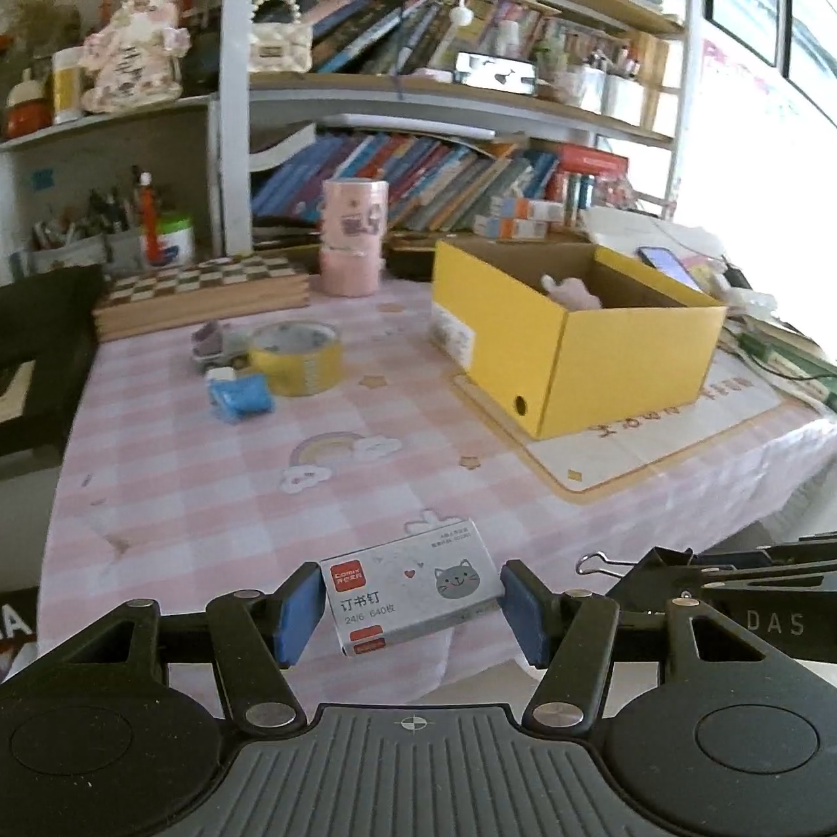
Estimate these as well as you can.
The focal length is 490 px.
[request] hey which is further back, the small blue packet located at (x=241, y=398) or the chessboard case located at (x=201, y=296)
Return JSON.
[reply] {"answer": "chessboard case"}
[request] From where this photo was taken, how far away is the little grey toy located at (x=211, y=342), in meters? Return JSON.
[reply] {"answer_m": 0.448}
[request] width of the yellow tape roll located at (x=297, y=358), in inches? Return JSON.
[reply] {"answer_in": 3.5}
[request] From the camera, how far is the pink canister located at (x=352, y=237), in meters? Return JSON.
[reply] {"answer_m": 0.603}
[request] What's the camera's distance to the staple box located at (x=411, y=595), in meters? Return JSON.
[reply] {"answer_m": 0.139}
